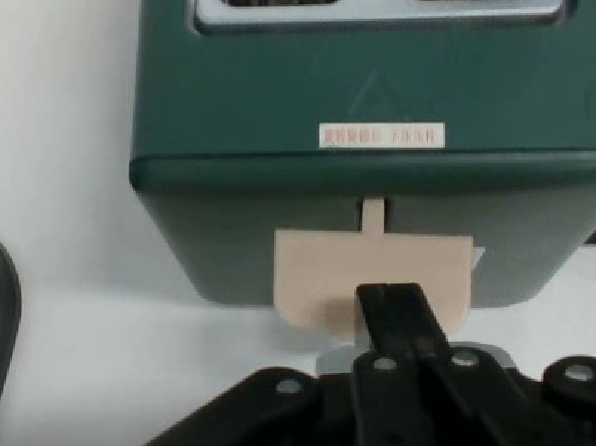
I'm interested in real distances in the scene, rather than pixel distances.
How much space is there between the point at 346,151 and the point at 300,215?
0.03 m

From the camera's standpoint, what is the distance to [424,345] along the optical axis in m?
0.16

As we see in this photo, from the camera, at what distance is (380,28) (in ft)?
0.76

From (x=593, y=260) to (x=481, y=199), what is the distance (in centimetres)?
16.8

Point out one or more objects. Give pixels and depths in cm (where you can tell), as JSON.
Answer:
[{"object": "beige lever", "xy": [372, 277]}, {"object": "dark green toaster", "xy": [378, 70], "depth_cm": 22.7}]

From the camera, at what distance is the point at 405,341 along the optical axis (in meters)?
0.17

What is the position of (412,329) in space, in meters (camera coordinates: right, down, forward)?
(0.022, 0.020, 0.172)

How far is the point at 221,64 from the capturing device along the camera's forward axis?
0.760ft

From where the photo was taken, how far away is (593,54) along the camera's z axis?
22.5 centimetres

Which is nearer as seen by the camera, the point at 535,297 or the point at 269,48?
the point at 269,48

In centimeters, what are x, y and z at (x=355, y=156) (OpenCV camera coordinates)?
(1.4, -1.6, 22.0)

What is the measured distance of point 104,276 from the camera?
384 millimetres

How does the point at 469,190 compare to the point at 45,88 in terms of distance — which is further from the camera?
the point at 45,88

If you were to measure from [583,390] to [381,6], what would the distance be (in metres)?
0.12

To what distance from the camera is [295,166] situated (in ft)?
0.72

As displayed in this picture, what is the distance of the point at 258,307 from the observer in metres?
0.37

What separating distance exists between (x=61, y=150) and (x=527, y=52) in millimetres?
242

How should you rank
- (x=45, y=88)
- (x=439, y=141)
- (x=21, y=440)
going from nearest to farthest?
(x=439, y=141) < (x=21, y=440) < (x=45, y=88)
